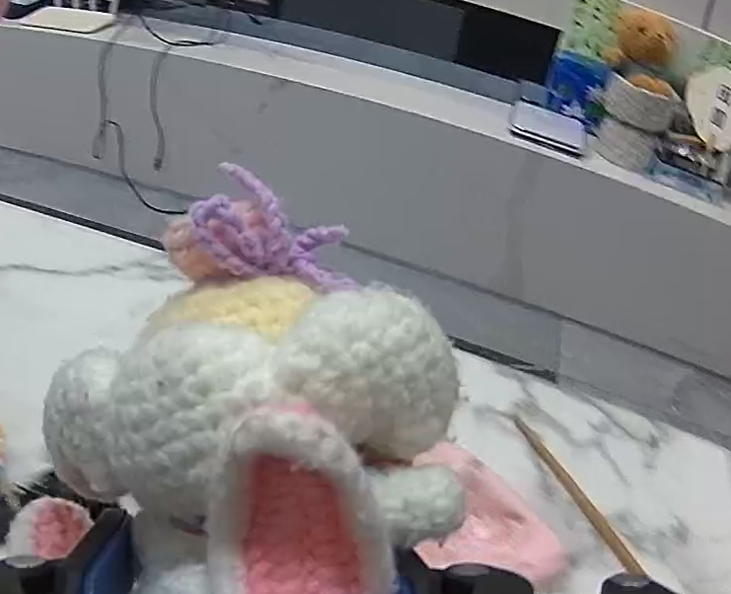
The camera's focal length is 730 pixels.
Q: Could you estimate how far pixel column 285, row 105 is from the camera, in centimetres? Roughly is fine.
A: 135
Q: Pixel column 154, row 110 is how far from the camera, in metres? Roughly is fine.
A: 1.42
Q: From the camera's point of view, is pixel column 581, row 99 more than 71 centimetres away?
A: Yes.
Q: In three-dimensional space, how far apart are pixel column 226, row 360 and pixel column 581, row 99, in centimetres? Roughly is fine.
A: 147
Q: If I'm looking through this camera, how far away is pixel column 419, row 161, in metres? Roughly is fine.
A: 1.35
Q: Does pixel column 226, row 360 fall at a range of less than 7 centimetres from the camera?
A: No.
